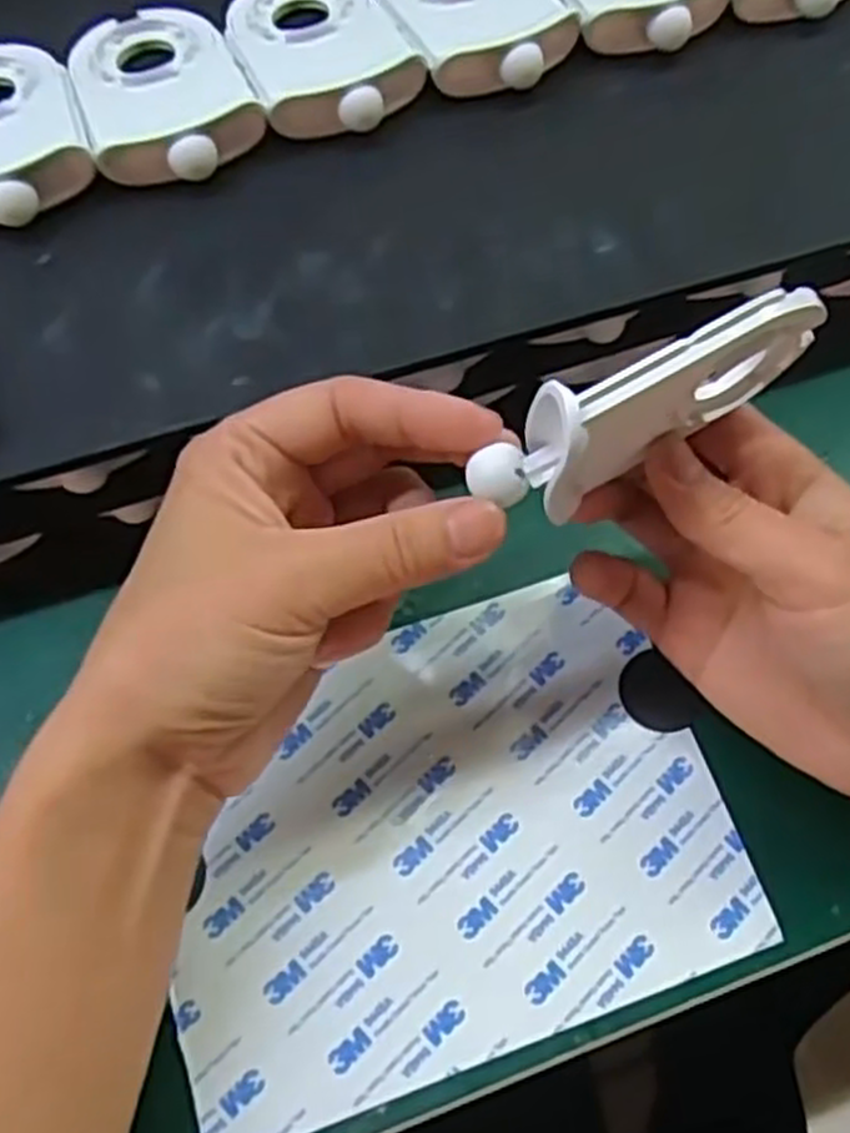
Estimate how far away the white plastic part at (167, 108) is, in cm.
33.9
